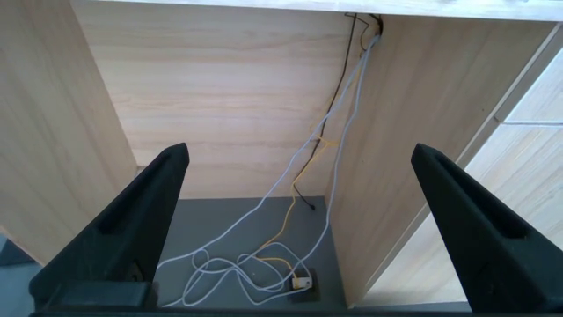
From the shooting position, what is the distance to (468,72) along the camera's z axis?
445 millimetres

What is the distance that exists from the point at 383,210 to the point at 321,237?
434 millimetres

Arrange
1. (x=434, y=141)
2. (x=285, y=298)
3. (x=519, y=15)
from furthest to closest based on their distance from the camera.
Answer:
(x=285, y=298) > (x=434, y=141) > (x=519, y=15)

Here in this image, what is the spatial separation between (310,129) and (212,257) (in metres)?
0.56

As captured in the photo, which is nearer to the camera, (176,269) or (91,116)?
(91,116)

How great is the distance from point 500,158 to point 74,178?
82.9 centimetres

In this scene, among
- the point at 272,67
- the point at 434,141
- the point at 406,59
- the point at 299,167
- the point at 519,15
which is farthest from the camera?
the point at 299,167

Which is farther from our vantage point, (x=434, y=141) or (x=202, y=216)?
(x=202, y=216)

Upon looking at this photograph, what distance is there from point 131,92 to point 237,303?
0.73m

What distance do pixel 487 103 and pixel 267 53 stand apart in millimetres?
537

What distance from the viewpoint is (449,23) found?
488 millimetres

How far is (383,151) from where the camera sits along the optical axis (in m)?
0.71

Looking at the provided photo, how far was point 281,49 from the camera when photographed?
779mm

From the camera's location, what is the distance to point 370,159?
78.7cm

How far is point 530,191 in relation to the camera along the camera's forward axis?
1.699 feet

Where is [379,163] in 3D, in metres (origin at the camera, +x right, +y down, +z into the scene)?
(0.243, -0.009, 0.739)

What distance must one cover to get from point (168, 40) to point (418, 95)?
0.60 metres

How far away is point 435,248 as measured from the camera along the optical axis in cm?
65.9

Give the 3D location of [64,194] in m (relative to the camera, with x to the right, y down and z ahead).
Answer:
(-0.469, 0.057, 0.639)

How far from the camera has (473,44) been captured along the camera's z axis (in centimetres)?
43.5

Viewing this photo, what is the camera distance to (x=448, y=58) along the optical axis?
1.611ft

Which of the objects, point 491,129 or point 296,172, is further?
point 296,172

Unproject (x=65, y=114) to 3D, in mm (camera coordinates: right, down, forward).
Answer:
(-471, -114, 643)
